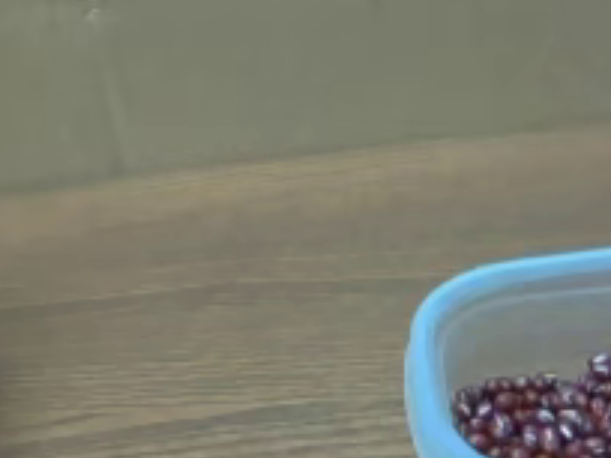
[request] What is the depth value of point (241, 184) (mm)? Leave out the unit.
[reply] 609
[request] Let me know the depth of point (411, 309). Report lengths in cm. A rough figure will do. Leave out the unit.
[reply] 46
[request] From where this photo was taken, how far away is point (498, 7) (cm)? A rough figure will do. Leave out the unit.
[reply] 59
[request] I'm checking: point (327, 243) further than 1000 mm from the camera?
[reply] no
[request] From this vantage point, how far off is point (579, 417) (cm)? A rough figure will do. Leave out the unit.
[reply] 32
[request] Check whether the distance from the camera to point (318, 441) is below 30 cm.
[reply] no
